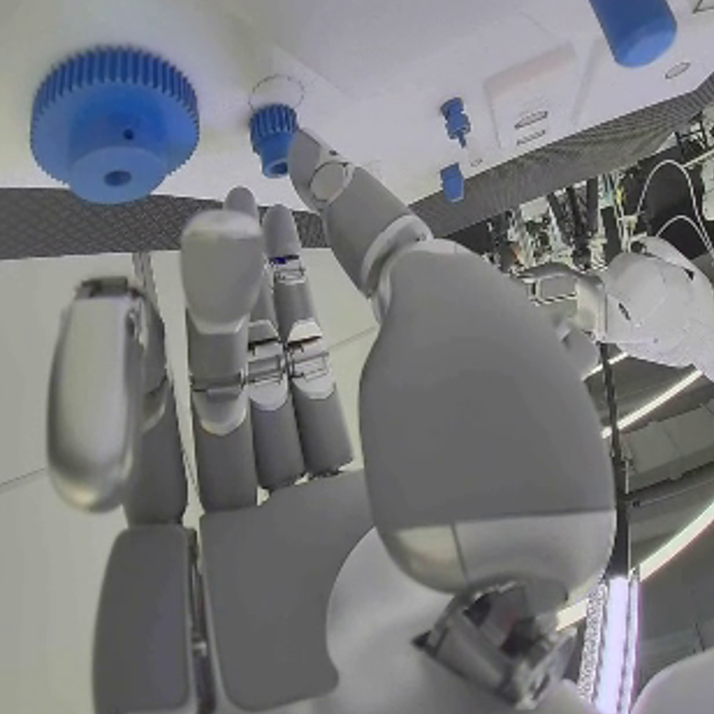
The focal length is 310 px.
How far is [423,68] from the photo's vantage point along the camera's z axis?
11.1cm

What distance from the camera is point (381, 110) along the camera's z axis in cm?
13.8

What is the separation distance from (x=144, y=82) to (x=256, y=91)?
46 millimetres

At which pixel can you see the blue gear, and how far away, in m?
(117,124), 0.067 m

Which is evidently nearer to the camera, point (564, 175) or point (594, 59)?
point (594, 59)

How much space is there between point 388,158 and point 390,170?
2.5 cm

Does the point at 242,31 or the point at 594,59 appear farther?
the point at 594,59

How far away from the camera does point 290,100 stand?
11.1cm

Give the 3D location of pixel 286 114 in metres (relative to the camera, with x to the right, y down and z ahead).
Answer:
(-0.030, -0.080, 0.112)

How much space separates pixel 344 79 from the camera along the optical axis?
0.096m

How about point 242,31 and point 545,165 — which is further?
point 545,165

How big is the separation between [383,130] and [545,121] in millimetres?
127

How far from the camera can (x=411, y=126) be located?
0.536 ft

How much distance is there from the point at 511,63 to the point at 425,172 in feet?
0.448

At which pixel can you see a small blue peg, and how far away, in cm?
[272,133], 10.9 cm

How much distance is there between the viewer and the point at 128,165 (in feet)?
0.260

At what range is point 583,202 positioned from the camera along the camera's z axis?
2.111ft

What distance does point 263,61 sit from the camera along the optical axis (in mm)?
85

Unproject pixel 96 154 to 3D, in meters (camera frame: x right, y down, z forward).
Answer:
(-0.080, -0.045, 0.066)
